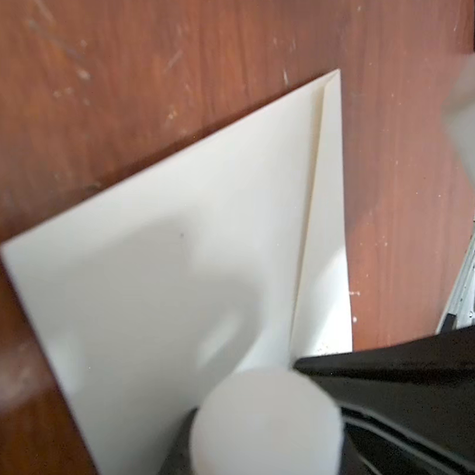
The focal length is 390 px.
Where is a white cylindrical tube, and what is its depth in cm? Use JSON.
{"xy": [266, 431], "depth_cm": 6.1}
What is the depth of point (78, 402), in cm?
6.9
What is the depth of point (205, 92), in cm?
8.5
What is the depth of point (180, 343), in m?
0.088
